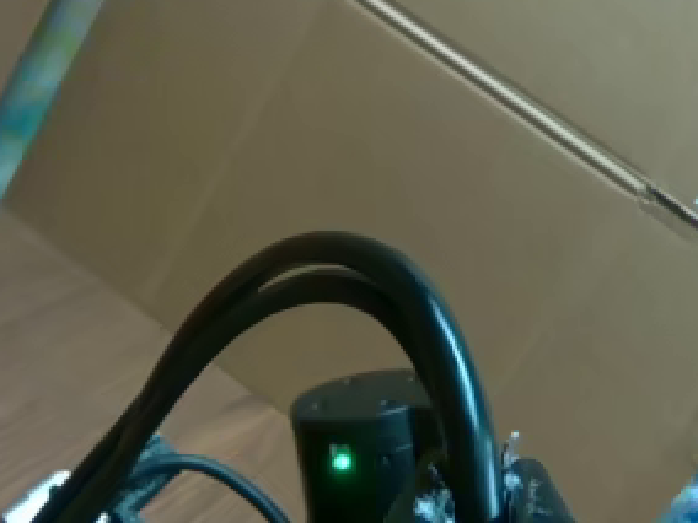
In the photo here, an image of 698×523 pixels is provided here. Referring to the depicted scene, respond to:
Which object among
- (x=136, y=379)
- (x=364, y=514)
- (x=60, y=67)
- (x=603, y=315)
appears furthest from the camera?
(x=60, y=67)

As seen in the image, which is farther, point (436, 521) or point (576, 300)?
point (576, 300)

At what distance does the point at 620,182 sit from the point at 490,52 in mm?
185

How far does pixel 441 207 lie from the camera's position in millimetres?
830

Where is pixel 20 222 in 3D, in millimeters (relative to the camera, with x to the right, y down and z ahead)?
(-370, -48, 999)

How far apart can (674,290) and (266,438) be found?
454 mm

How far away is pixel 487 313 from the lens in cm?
83.7

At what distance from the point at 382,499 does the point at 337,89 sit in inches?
24.44

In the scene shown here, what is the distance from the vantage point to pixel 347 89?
83.8 cm

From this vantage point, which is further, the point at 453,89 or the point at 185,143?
the point at 185,143

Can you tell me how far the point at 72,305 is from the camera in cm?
91.7

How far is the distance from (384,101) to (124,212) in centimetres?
33.2

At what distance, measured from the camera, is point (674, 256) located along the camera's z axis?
2.498 feet

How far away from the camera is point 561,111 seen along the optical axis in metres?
0.769

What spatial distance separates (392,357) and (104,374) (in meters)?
0.285

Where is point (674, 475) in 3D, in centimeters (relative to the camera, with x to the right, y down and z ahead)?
(34.1, 22.7, 80.9)

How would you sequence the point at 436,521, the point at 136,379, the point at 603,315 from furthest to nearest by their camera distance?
the point at 136,379 > the point at 603,315 > the point at 436,521

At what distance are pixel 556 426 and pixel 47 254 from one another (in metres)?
0.598

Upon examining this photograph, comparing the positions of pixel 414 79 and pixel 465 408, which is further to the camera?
pixel 414 79

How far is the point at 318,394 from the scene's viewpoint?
310 mm

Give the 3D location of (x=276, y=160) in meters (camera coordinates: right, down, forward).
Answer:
(-0.074, -0.109, 0.881)

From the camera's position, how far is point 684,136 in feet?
2.409

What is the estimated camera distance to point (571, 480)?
2.773 ft
